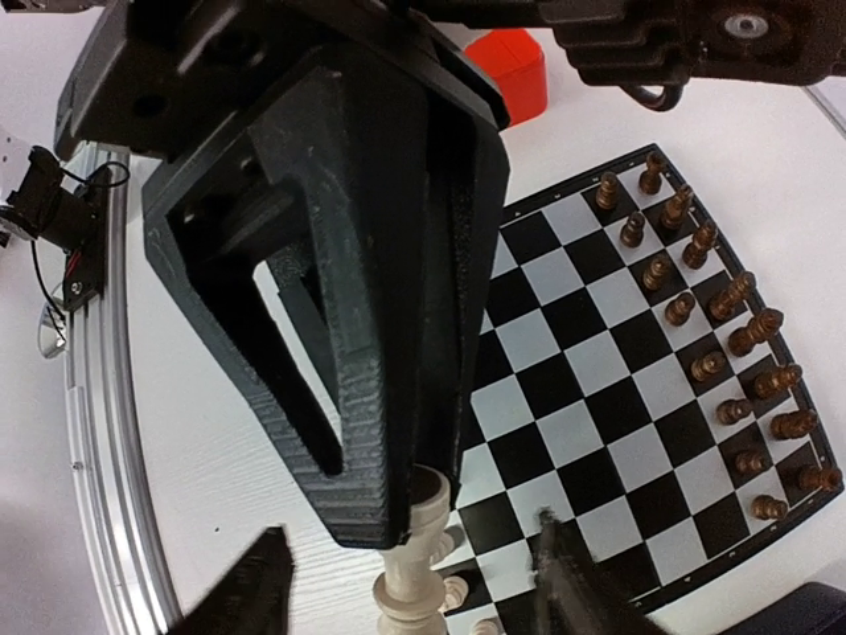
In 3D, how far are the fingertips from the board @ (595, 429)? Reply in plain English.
Distance is 0.188 m.
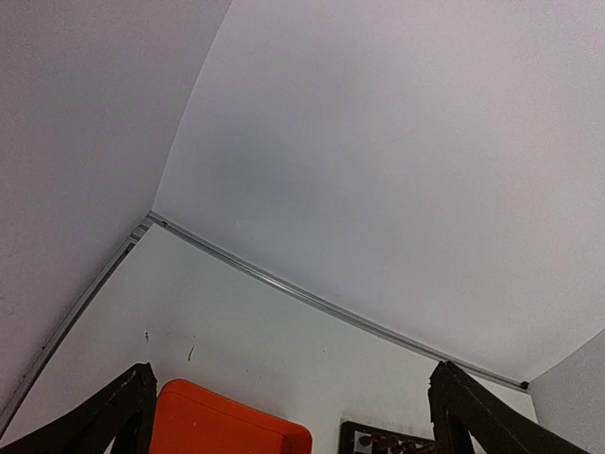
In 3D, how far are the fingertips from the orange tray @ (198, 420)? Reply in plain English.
Distance is 0.319 m.
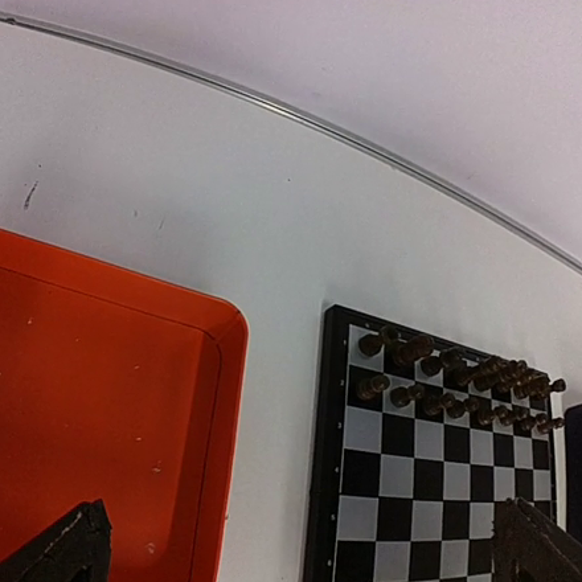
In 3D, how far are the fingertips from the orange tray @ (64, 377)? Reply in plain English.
Distance is 0.213 m.
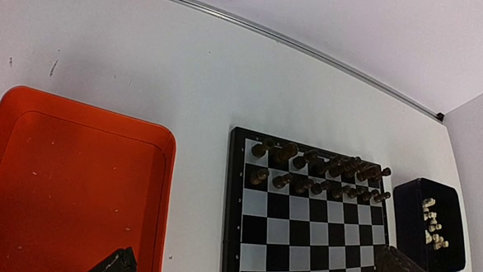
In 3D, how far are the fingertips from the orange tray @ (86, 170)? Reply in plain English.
Distance is 0.239 m.
